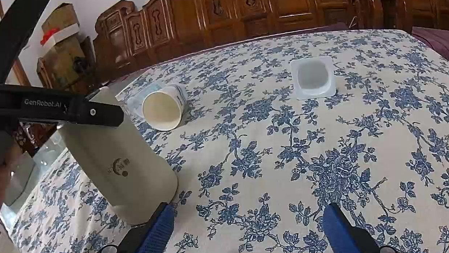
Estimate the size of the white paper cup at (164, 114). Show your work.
True span ≈ 7.5 cm
Endpoints: (164, 86), (164, 131)
Apparent span = 131 − 86 = 45 px
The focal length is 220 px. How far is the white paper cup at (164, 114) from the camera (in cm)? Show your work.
Distance from the camera = focal length × true span ÷ apparent span = 220 × 7.5 ÷ 45 = 36.7 cm
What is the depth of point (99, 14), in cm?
143.2
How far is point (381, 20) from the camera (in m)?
0.599
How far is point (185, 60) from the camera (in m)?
0.756
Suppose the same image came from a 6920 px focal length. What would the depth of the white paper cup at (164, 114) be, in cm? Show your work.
Distance from the camera = focal length × true span ÷ apparent span = 6920 × 7.5 ÷ 45 = 1153.3 cm
